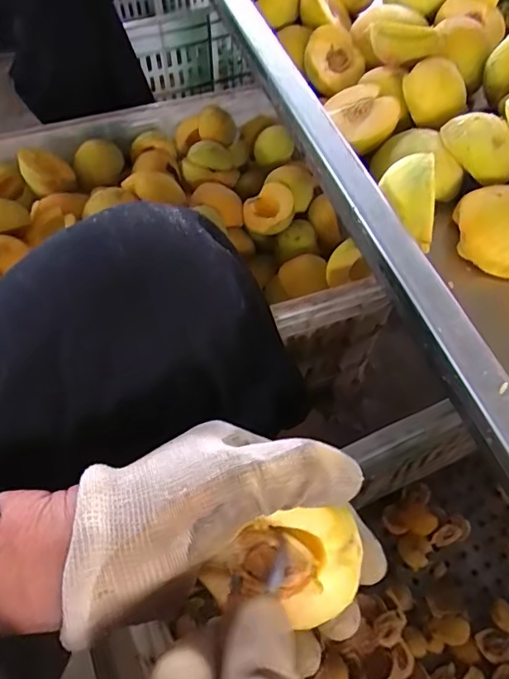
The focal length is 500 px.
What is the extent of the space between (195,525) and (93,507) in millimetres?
38

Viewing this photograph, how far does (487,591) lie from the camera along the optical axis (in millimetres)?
589

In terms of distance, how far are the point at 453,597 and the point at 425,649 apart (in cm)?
6.7

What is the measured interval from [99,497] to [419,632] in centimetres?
52.1

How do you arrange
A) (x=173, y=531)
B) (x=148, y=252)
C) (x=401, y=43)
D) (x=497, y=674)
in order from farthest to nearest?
1. (x=497, y=674)
2. (x=401, y=43)
3. (x=148, y=252)
4. (x=173, y=531)

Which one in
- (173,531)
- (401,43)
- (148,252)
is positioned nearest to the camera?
(173,531)

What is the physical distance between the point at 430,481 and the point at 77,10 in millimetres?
747

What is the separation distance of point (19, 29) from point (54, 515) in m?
0.647

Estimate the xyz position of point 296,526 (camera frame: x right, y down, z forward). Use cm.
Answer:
(1.7, 7.6, 20.5)

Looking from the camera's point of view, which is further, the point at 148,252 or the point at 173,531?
the point at 148,252

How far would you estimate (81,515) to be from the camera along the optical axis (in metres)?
0.180

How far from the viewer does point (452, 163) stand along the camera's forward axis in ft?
1.145

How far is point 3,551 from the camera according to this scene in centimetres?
17.9

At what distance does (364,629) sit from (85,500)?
1.588 ft

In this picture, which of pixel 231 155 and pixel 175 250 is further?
pixel 231 155

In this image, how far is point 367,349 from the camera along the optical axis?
0.653 metres

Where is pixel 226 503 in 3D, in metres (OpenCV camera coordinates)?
(-0.010, 0.060, 0.184)

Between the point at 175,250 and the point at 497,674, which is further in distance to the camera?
the point at 497,674

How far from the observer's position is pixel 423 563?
599mm

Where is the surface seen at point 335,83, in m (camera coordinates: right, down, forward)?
(0.067, -0.215, 0.421)

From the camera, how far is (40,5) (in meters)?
0.578

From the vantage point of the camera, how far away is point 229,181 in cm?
62.3

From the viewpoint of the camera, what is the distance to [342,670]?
526 mm
